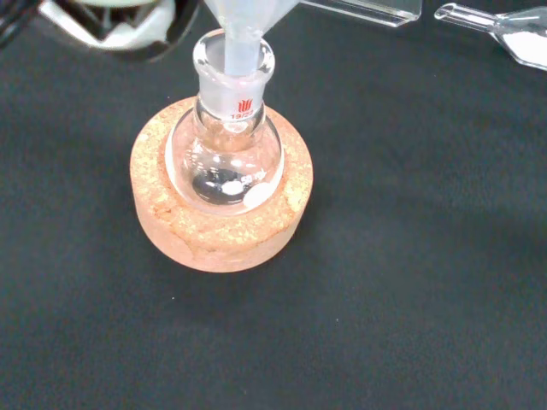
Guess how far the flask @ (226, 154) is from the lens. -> 20.6 cm
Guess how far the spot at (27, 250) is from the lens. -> 22.1 cm
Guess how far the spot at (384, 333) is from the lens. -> 23.0 cm
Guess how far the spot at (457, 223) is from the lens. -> 26.6 cm
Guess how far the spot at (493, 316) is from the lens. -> 24.4 cm
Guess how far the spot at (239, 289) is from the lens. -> 22.8 cm
